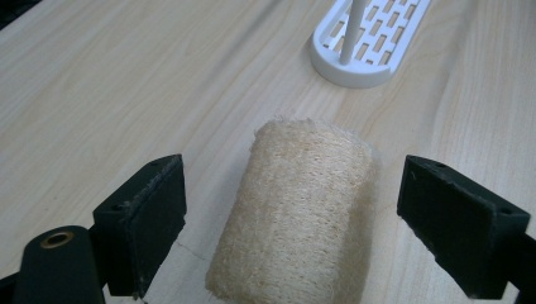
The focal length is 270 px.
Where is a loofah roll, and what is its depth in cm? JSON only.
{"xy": [291, 257], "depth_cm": 9.2}
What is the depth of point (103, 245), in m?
0.06
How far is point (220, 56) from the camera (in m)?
0.22
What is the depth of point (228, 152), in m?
0.18
